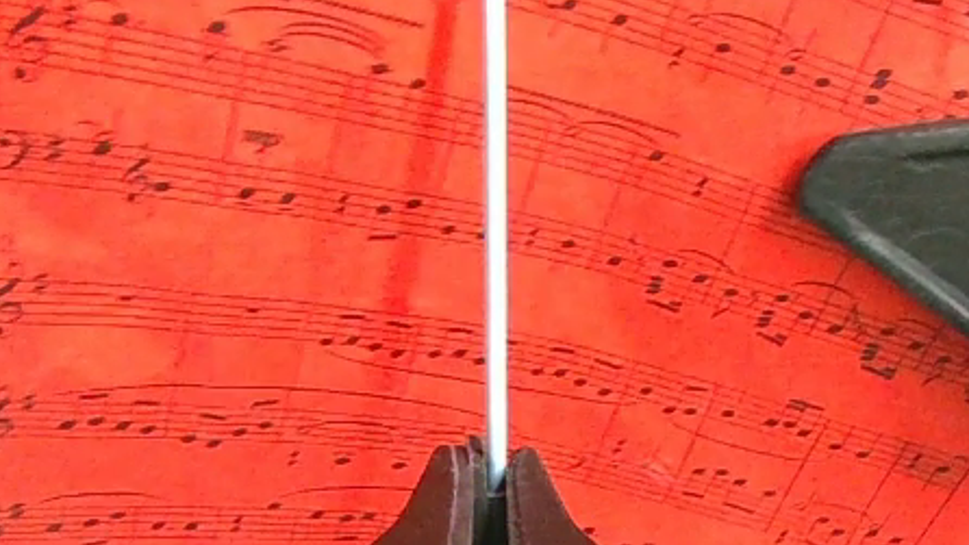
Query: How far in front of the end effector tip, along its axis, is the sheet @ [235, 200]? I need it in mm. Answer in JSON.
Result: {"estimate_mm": 28}
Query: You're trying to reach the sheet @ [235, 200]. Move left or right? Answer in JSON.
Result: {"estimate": "left"}
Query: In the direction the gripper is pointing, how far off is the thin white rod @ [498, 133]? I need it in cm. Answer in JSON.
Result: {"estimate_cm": 3.4}
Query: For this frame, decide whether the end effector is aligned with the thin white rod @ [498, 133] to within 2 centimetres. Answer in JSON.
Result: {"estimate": false}
